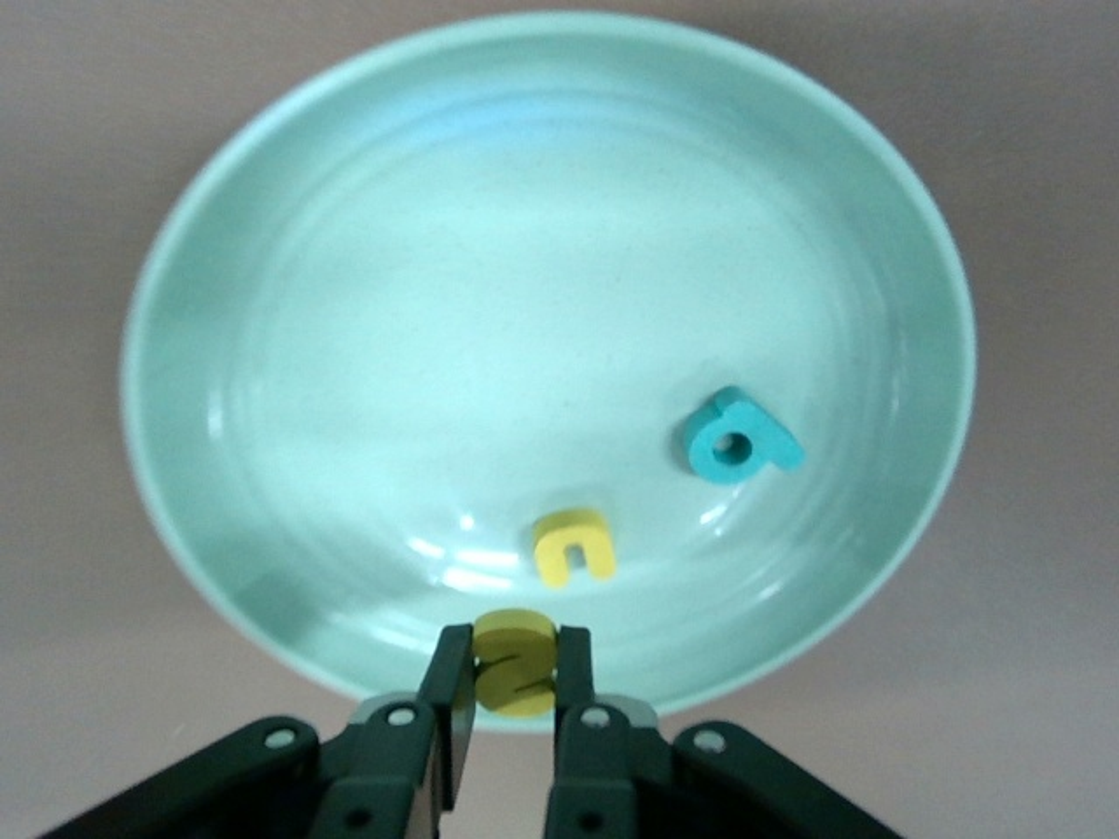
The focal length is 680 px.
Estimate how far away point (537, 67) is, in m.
0.126
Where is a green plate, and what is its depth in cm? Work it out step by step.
Location: (264, 210)
Endpoints: (124, 337), (973, 380)
Span in the image = √((973 − 124)² + (380 − 337)²) = 850 px
Actual span ≈ 18.6 cm
Distance = focal length × actual span ÷ span in the image = 680 × 18.6 ÷ 850 = 14.9 cm
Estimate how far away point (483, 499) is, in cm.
19.5
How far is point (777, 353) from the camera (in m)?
0.175
